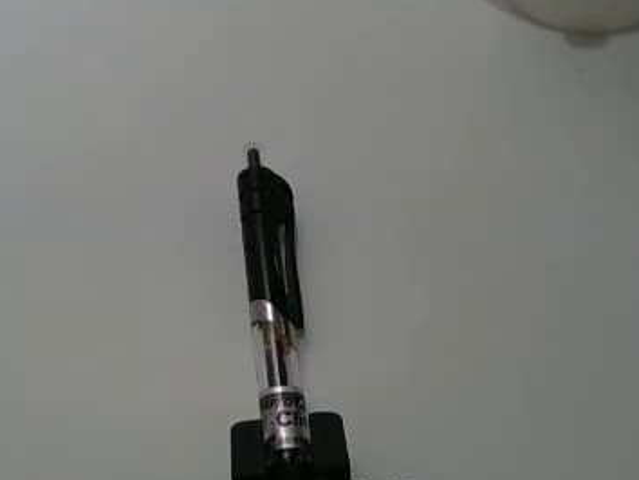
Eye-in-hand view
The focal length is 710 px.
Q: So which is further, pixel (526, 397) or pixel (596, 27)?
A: pixel (596, 27)
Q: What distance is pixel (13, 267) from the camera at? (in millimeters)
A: 205
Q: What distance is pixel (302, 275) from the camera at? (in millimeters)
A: 202
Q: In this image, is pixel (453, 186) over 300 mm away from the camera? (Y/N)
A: N.
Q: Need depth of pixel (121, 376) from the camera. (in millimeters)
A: 190
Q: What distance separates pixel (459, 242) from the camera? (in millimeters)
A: 206
